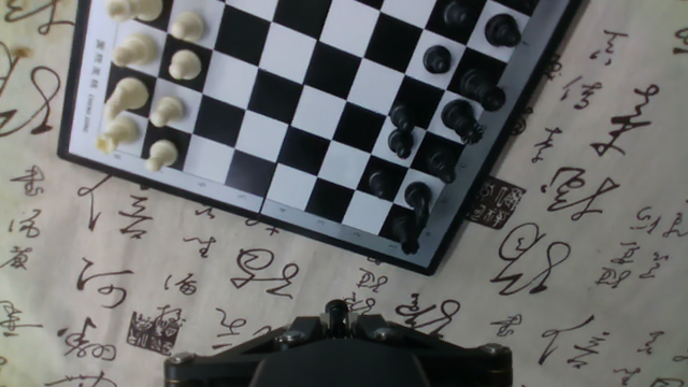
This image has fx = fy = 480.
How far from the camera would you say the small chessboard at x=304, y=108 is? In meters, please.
0.247
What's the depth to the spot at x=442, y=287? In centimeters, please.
31.0
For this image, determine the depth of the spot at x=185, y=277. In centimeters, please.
30.6
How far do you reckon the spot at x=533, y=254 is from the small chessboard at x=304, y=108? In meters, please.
0.168
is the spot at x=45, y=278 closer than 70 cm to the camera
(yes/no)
Yes
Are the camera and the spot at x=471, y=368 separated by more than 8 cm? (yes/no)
Yes
